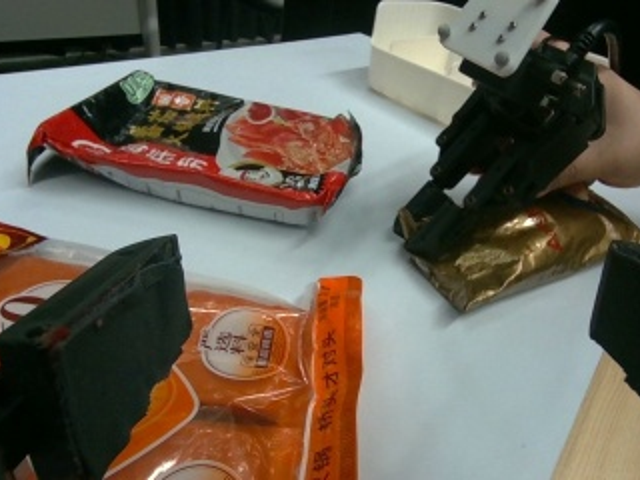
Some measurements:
Find out if the orange snack bag located at x=253, y=369 is farther than 8 cm from the camera
(Y/N) -> Y
Find out if pixel x=339, y=151 is farther than 10 cm from the camera
(Y/N) -> Y
Find out if pixel x=207, y=371 is farther than 41 cm from the camera
(Y/N) -> N
